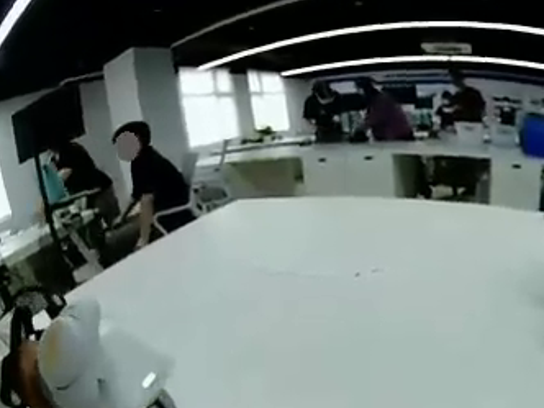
Query: From where this photo was taken, how far away is the surface at x=259, y=108?
Result: 17 feet
Query: How much farther away does the surface at x=485, y=79 sit than the large white oval meeting table at pixel x=466, y=354?
Result: 12 feet
Query: Can you measure the large white oval meeting table at pixel x=466, y=354 to the surface at x=433, y=171?
Result: 9 feet
Query: Are the camera and the surface at x=398, y=135 separated by more than 6 feet? Reply YES or NO.
Result: YES
Query: closer to camera: the surface at x=433, y=171 or the surface at x=539, y=172?
Result: the surface at x=539, y=172
Query: Let me know the depth of the surface at x=395, y=276.
Result: 2 feet
